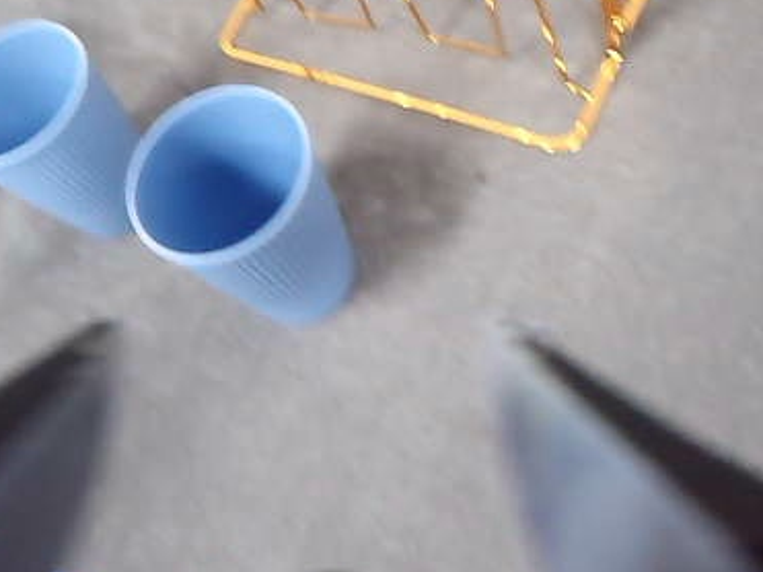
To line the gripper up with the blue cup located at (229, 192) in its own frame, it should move 4.4 cm left and 10.3 cm down.
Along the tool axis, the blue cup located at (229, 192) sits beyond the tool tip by 29.8 cm.
